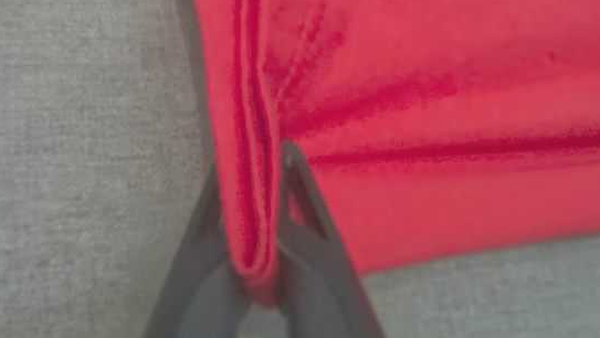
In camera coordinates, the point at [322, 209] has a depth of 8.3 cm.
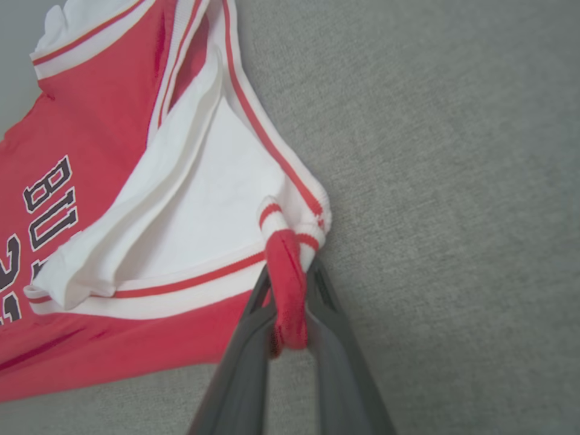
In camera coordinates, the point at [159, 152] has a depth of 14.1 cm.
